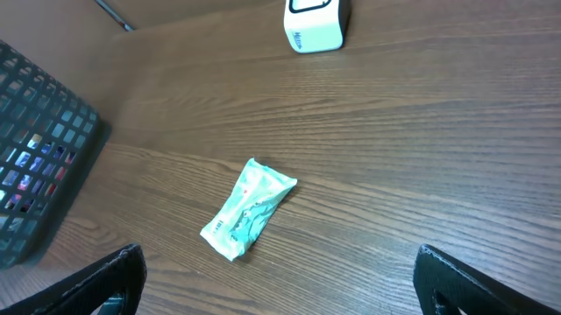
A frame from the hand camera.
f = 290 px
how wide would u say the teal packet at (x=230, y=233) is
Around 0.056 metres across.
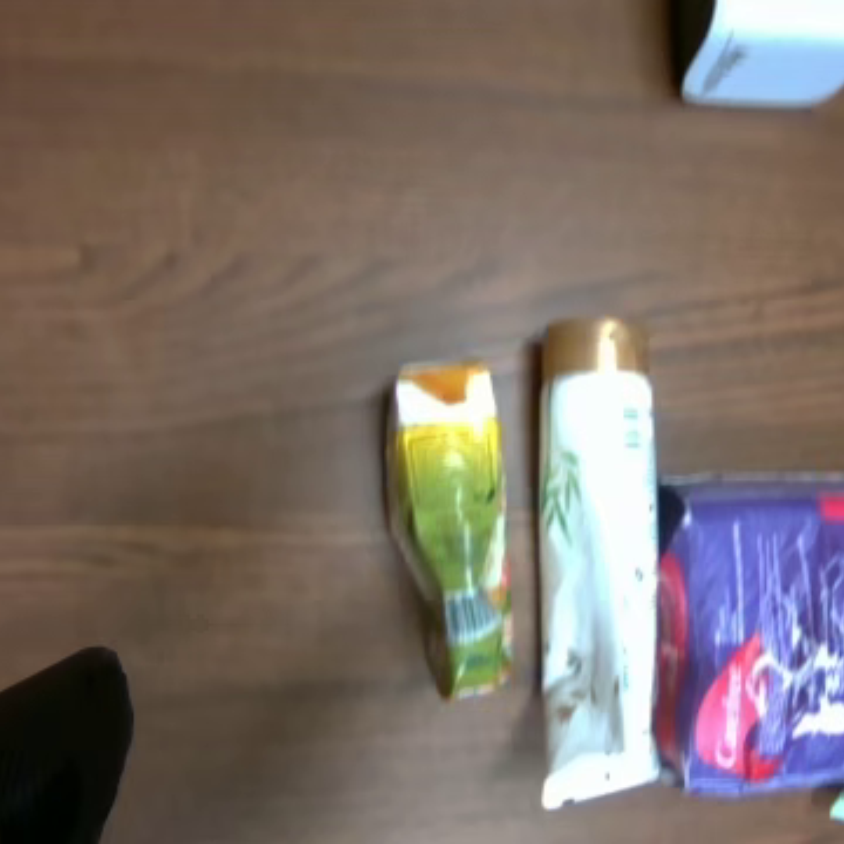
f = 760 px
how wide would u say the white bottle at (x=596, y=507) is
Around 0.052 metres across.
